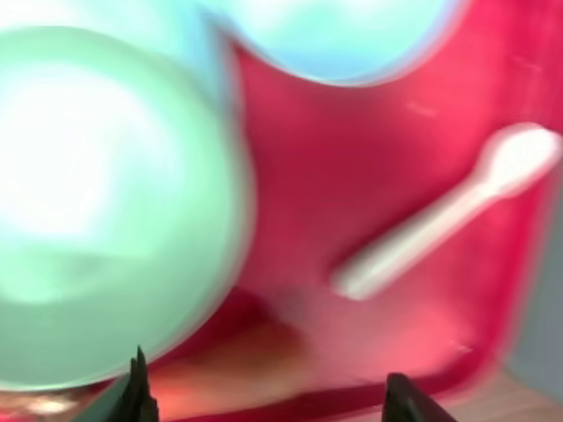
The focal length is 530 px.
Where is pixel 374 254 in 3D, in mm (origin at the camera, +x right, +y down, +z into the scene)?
(50, 24, 285)

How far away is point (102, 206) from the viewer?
211 millimetres

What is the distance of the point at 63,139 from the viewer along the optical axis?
0.198 metres

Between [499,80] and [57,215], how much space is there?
0.784 feet

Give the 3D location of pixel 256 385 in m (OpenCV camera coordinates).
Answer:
(-0.012, 0.082, 0.245)

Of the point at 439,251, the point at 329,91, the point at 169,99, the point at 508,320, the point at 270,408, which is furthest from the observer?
the point at 508,320

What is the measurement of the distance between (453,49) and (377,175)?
0.076m

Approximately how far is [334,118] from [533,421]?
0.318m

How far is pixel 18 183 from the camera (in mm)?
195

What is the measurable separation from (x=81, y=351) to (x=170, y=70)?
10.7 cm

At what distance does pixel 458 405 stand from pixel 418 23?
27.0 cm

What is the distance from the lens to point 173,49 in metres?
0.206

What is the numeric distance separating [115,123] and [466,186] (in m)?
0.200

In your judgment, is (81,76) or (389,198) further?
(389,198)

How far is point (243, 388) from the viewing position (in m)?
0.242

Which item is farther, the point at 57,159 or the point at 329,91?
the point at 329,91

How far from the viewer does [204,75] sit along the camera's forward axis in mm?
213

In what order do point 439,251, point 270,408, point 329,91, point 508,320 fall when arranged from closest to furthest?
point 329,91 → point 270,408 → point 439,251 → point 508,320

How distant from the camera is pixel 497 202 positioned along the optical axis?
321mm

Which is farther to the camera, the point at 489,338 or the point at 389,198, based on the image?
the point at 489,338

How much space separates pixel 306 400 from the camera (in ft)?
0.959

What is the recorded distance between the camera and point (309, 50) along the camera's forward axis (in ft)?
0.759

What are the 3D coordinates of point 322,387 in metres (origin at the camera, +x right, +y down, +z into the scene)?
(0.023, 0.101, 0.300)
